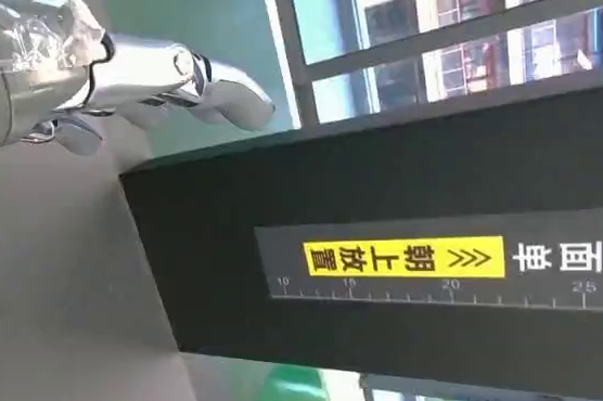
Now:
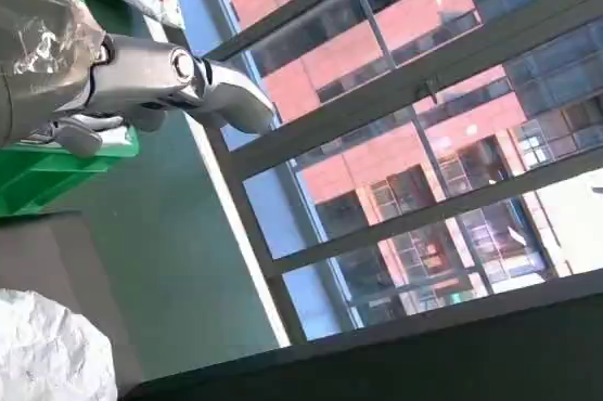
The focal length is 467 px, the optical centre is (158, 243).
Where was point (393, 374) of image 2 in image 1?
[428, 155]
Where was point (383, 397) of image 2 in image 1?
[409, 180]
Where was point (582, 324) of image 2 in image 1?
out of view
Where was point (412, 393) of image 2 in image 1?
[444, 178]
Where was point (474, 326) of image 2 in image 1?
[548, 101]
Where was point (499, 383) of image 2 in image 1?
[552, 170]
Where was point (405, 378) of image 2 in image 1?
[441, 161]
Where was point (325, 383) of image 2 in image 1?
[348, 162]
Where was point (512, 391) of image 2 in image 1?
[564, 181]
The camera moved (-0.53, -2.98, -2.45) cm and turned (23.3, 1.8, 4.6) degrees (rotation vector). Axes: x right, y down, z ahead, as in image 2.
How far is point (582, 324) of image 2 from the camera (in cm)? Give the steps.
Match in image 1: out of view, so can't triangulate
Estimated depth ≈ 19.6 cm
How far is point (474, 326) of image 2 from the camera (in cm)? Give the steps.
Match in image 1: (548, 101)
Lens distortion: too large to triangulate
Estimated depth ≈ 21.7 cm
